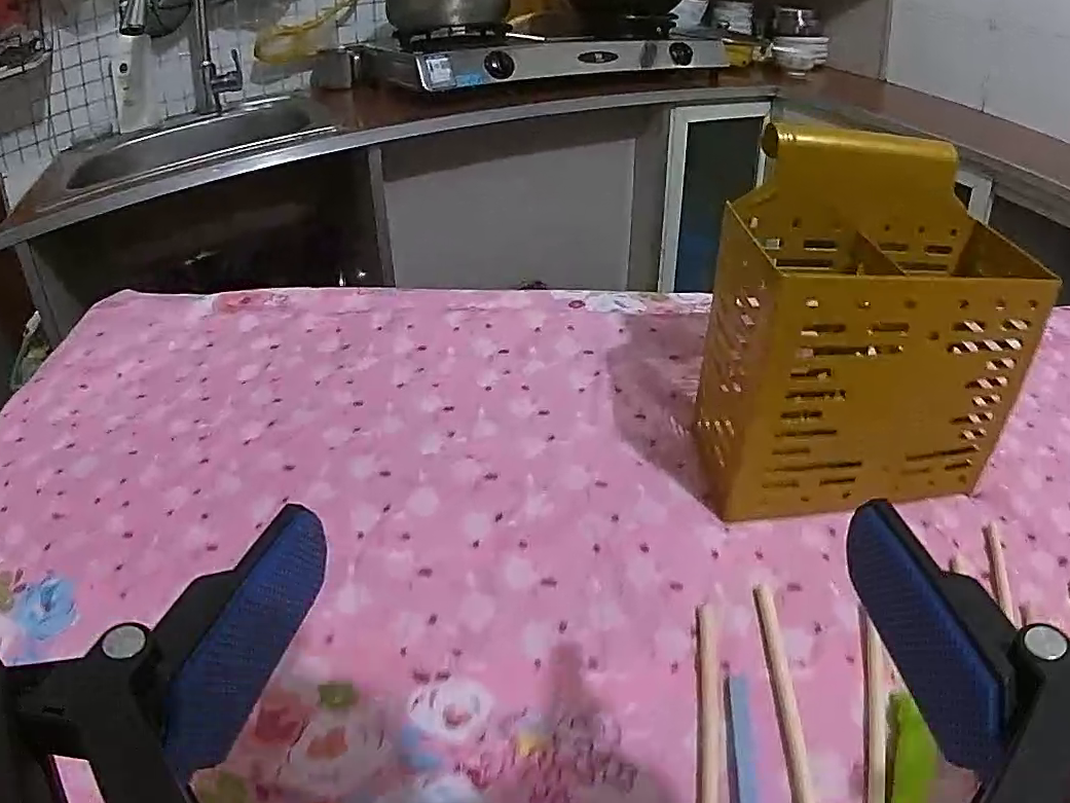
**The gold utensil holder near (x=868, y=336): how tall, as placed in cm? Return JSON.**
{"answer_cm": 15.3}

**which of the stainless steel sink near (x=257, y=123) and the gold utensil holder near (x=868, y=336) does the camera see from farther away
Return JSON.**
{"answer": "stainless steel sink"}

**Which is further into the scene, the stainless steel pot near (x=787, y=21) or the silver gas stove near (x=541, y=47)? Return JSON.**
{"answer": "stainless steel pot"}

